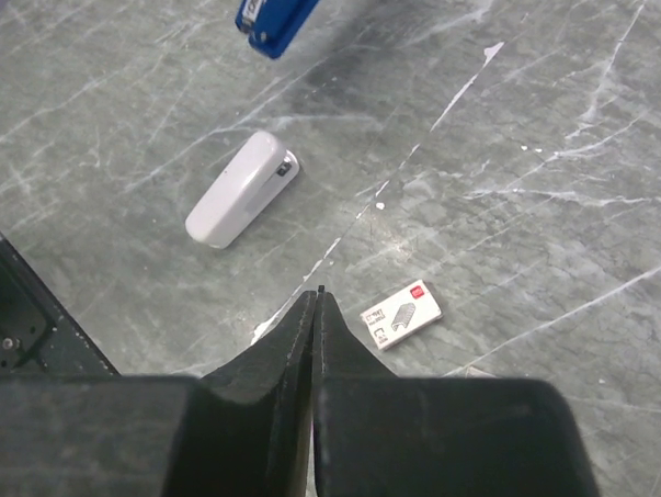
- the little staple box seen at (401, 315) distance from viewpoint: 31.4 cm
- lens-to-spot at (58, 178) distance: 43.5 cm
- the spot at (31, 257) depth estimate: 42.2 cm
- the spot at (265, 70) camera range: 40.6 cm
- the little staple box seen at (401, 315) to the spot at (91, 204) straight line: 31.7 cm
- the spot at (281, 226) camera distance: 36.9 cm
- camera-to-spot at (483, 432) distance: 3.1 cm
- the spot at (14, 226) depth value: 43.5 cm
